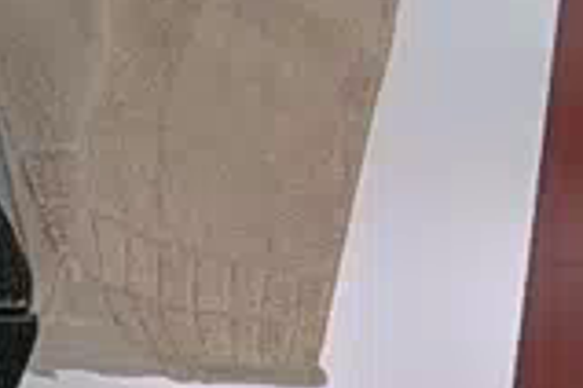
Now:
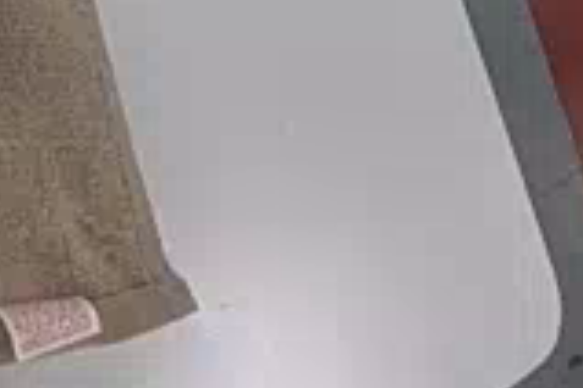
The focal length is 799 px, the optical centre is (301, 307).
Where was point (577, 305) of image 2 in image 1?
hidden
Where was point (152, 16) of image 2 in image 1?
[384, 193]
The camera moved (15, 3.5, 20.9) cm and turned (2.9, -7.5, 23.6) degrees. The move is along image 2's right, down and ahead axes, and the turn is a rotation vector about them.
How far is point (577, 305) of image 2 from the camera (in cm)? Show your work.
In image 1: hidden, so can't triangulate
Depth: about 192.7 cm
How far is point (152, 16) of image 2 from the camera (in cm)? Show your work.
In image 1: (384, 193)
Lens distortion: small
Corrected for the turn = (384, 193) rotated by (-2.9, 7.5, -23.6) degrees = (442, 186)
Parallax in x = 442 - 152 = 290 px
Pixels from centre = 442 - 301 = 141 px
Depth = (focal length * move right - pixels from centre * move ahead) / parallax = (799 * 15 - 141 * 20.9) / 290 = (11985 - 2946.9) / 290 = 9038.1 / 290 = 31.2 cm
